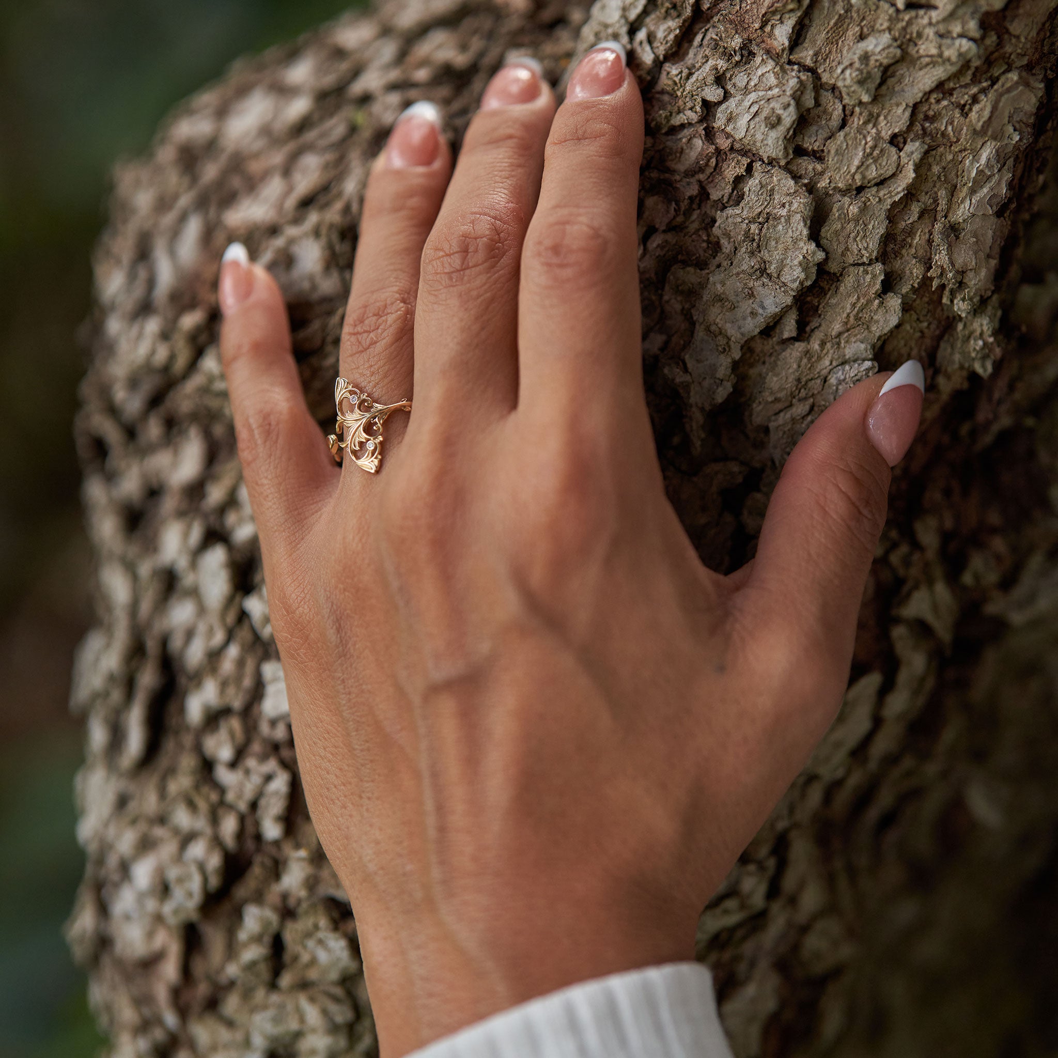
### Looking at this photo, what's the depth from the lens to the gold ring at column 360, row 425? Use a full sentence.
From the viewpoint of this photo, the gold ring at column 360, row 425 is 8.6 inches away.

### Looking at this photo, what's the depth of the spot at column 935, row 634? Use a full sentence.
From the viewpoint of this photo, the spot at column 935, row 634 is 10.0 inches away.

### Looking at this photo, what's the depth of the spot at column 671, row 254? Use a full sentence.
From the viewpoint of this photo, the spot at column 671, row 254 is 8.9 inches away.

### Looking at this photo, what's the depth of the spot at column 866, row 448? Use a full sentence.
From the viewpoint of this photo, the spot at column 866, row 448 is 8.1 inches away.

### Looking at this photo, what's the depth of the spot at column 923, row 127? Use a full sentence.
From the viewpoint of this photo, the spot at column 923, row 127 is 8.3 inches away.

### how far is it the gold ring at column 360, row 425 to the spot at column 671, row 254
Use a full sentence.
The distance of the gold ring at column 360, row 425 from the spot at column 671, row 254 is about 2.5 inches.

